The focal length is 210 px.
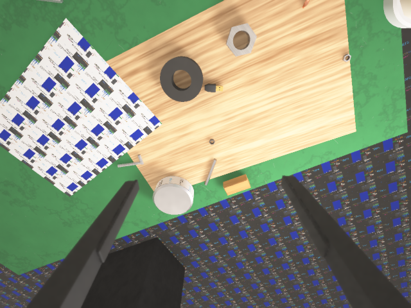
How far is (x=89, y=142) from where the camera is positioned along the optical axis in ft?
1.341

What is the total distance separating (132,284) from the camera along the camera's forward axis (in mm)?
1435

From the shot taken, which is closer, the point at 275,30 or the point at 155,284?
the point at 275,30

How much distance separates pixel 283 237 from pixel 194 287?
1073mm

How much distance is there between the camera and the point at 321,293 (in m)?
2.051

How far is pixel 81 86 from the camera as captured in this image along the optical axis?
0.357 metres

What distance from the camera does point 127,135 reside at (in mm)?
399

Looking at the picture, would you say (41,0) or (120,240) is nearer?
(41,0)

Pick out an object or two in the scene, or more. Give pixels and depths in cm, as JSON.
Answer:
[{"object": "hex key", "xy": [132, 163], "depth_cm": 42.4}, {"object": "can", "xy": [173, 195], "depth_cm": 42.3}, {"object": "block", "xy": [236, 185], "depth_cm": 42.2}, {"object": "nut", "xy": [250, 39], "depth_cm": 29.8}, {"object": "plug", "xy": [213, 88], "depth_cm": 34.2}]

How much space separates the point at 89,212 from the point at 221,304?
2.301 metres

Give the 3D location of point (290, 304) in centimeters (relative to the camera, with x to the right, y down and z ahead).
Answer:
(89.4, 158.3, 217.1)

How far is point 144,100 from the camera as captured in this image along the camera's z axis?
0.365 metres

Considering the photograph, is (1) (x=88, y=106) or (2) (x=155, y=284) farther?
(2) (x=155, y=284)

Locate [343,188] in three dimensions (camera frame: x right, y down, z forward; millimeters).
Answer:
(954, 238, 1431)

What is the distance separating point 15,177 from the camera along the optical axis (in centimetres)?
45.8

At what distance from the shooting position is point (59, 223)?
1.721ft

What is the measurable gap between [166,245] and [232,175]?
1.590 meters

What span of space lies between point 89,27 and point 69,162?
264 millimetres
